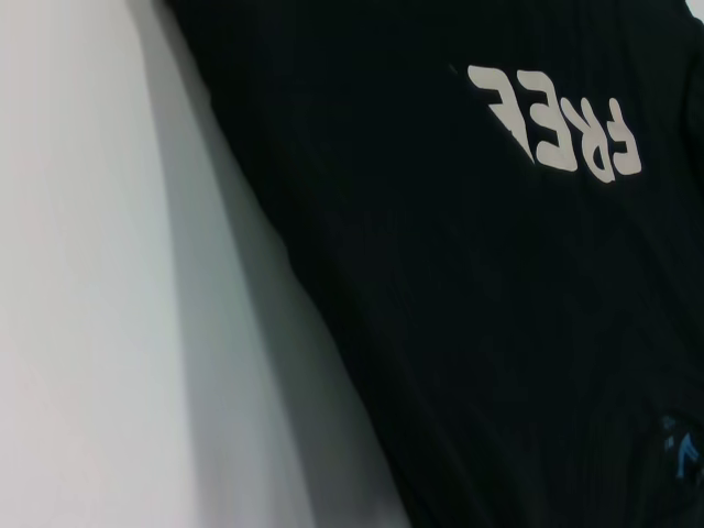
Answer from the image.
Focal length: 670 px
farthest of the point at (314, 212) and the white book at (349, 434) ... not in frame
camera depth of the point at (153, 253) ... 18.4cm
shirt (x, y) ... (462, 308)
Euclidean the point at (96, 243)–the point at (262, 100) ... 7.2cm
